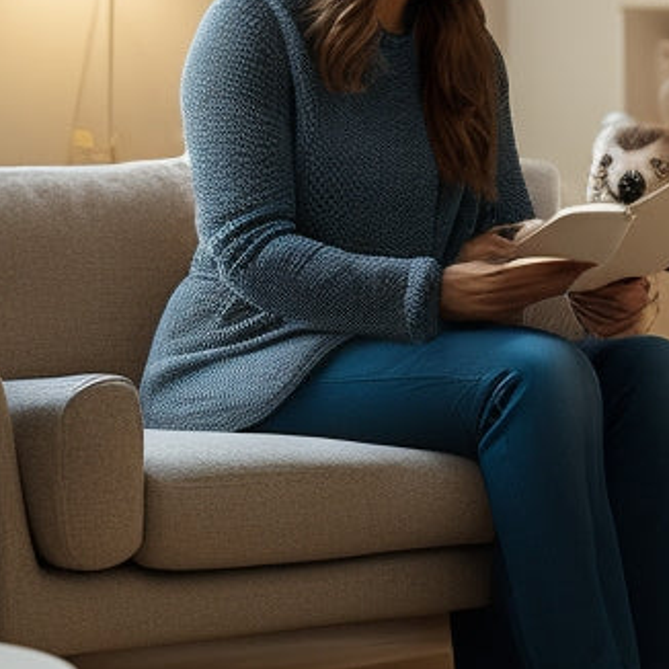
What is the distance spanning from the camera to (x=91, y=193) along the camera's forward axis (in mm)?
3379

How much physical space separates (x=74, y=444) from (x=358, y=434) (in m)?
0.41

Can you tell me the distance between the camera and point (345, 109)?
3.09 metres

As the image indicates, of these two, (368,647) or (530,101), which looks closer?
(368,647)

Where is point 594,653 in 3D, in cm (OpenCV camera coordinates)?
(28, 34, 280)

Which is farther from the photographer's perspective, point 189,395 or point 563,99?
point 563,99

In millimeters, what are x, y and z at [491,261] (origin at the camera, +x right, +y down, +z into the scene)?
(189, -88, 3124)

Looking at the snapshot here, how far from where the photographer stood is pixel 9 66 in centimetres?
472

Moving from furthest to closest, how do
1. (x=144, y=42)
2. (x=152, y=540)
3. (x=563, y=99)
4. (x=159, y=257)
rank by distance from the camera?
(x=563, y=99)
(x=144, y=42)
(x=159, y=257)
(x=152, y=540)

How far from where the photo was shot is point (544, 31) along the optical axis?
605cm

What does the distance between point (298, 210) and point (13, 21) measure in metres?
1.76

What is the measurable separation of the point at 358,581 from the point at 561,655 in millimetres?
286

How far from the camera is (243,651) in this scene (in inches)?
117

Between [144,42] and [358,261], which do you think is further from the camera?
[144,42]

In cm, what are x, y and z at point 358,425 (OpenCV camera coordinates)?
(3, 11, 300)

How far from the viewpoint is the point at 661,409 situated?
3020mm

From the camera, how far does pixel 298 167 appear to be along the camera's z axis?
3072 mm

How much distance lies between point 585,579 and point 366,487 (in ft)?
0.95

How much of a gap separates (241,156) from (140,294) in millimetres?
423

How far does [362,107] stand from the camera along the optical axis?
311cm

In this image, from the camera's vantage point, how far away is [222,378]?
3.11 metres

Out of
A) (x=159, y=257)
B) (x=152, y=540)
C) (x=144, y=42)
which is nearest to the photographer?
(x=152, y=540)

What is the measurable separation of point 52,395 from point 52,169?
68 cm
